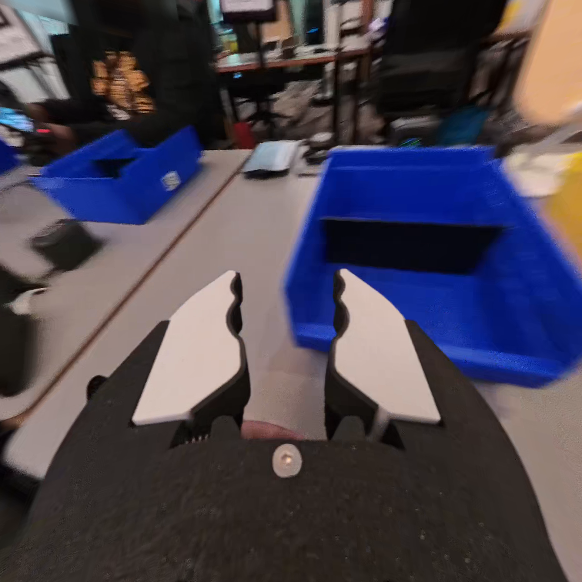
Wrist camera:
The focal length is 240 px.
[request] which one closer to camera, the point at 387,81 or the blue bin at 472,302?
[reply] blue bin at 472,302
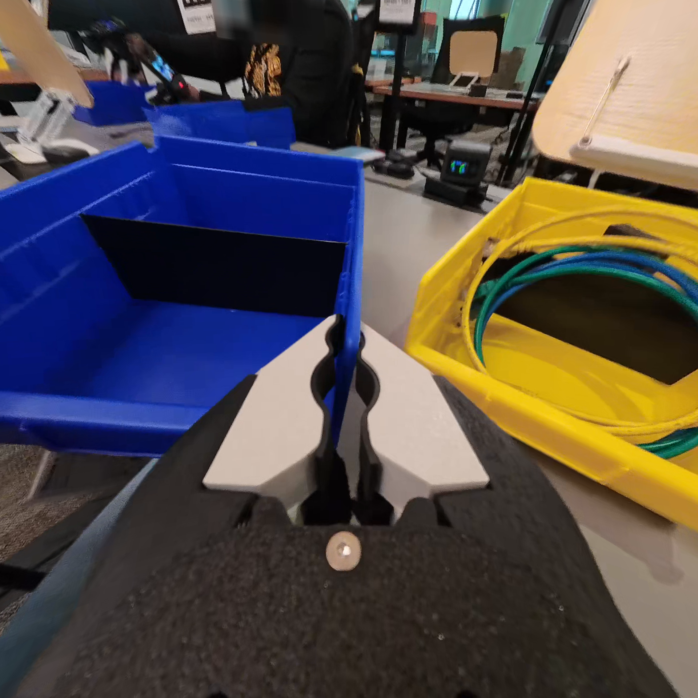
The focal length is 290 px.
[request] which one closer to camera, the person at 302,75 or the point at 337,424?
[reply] point at 337,424
